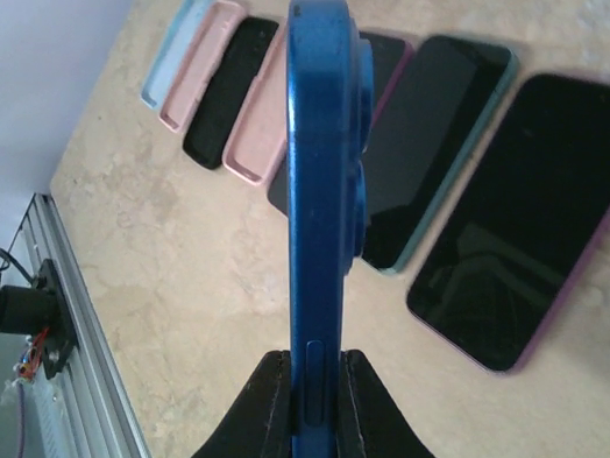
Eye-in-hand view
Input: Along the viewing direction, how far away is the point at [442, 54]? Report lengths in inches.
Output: approx. 10.9 inches
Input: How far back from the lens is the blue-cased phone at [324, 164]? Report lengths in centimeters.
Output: approx. 5.8 centimeters
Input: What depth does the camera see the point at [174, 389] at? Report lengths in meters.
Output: approx. 0.401 meters
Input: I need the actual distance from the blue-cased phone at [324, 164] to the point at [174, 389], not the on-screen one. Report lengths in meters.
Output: approx. 0.392 meters
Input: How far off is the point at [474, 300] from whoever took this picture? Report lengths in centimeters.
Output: approx. 22.9 centimeters
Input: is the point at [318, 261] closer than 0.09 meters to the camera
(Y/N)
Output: Y
